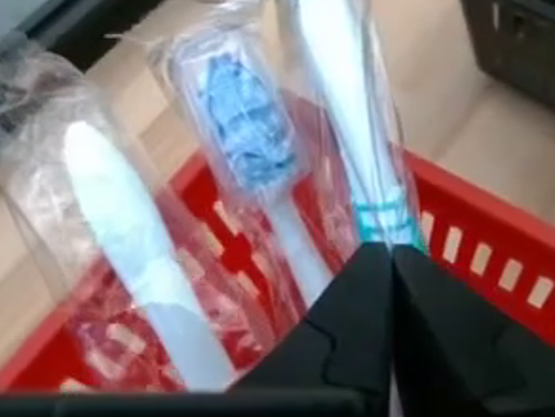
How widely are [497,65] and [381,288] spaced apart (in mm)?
122

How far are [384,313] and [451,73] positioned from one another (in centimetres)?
14.3

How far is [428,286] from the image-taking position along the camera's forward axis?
0.281ft

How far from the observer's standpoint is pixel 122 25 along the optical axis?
233 millimetres

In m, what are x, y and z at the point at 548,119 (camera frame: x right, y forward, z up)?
(0.086, 0.187, 0.028)

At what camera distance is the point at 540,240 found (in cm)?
11.4

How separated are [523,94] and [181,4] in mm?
132

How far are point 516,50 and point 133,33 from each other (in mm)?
141

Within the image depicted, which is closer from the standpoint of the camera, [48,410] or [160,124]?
[48,410]

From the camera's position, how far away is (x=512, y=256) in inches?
4.81

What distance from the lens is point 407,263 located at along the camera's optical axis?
0.095 m

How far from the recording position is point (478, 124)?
19.2 centimetres

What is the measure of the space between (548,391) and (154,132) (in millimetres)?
174

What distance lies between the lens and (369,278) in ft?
0.292

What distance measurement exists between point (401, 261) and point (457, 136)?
0.107m

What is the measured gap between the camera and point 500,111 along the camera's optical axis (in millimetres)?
192

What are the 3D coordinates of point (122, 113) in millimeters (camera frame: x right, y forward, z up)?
(-54, 219, 33)

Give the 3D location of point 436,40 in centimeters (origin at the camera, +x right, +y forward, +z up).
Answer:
(5.6, 20.8, 5.9)

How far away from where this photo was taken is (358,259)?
9.8 cm
